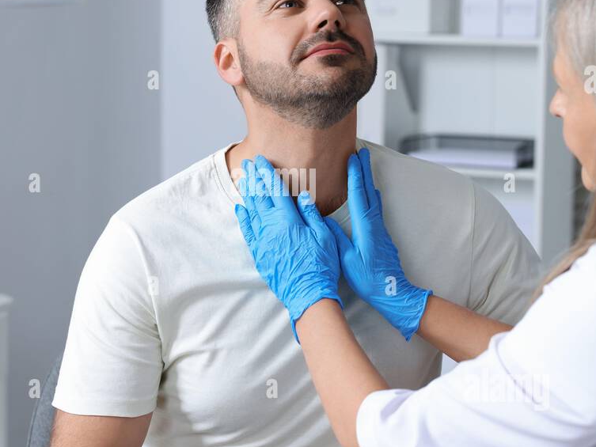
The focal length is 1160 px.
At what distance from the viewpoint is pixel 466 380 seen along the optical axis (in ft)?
3.62

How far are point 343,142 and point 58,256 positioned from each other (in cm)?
212

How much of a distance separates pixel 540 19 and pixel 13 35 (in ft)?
4.77

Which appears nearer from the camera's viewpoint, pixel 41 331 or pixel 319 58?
pixel 319 58

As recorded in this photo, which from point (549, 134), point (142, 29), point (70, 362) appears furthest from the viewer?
point (142, 29)

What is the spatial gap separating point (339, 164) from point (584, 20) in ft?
1.82

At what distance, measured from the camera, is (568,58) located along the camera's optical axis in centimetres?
113

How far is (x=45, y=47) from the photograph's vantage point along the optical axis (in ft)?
11.2

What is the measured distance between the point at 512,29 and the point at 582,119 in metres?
1.99

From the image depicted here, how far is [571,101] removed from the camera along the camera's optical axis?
114cm

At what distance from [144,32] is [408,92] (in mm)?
940

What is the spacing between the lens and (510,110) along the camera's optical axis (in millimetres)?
3355

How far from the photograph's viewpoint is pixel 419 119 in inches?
136

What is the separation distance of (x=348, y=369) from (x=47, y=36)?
2.40m

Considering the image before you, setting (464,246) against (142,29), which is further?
(142,29)

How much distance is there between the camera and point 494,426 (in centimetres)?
108

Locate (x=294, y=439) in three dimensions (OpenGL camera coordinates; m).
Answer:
(-0.01, -0.28, -1.49)

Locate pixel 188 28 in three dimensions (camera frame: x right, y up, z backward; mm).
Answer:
(-361, 643, -3833)

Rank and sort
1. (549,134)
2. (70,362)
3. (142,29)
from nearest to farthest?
(70,362) → (549,134) → (142,29)

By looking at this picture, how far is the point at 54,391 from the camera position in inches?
58.4

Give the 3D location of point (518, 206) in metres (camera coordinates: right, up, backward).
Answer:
(0.59, 0.05, -3.16)

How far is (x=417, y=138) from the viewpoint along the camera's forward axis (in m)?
3.34

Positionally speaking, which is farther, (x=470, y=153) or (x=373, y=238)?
(x=470, y=153)
